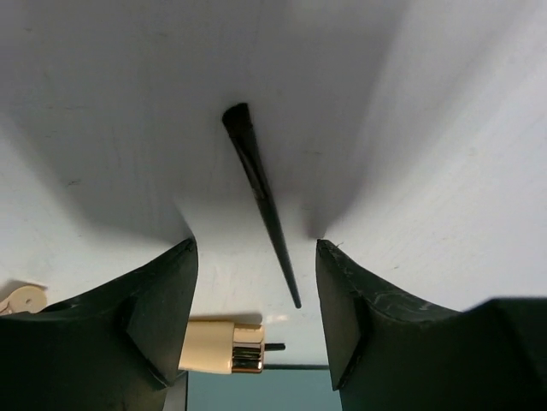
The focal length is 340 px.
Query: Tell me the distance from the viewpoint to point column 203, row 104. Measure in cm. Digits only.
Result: 9.0
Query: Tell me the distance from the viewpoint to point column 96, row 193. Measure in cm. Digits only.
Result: 11.6
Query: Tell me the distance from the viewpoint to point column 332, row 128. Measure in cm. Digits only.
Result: 10.1
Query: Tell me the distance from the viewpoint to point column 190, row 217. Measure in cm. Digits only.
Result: 13.2
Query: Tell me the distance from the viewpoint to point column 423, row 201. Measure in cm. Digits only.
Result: 13.7
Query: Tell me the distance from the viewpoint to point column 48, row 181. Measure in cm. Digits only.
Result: 10.9
